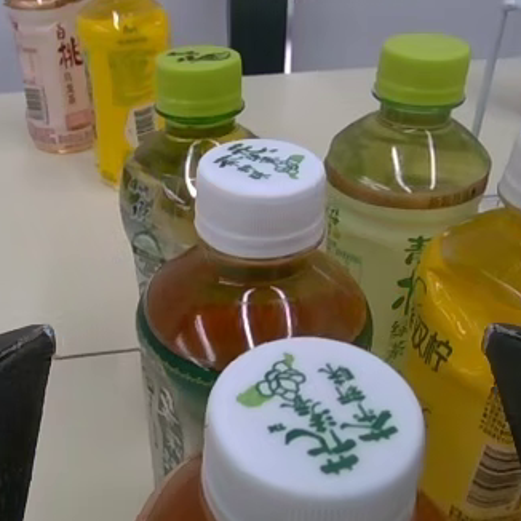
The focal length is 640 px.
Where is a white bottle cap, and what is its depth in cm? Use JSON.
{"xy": [314, 451], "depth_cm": 7.8}
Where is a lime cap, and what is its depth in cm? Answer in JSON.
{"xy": [424, 67], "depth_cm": 19.9}
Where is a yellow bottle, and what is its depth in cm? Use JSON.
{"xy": [122, 24], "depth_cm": 38.5}
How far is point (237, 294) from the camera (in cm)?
14.8
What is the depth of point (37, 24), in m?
0.437
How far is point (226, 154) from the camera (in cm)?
14.5
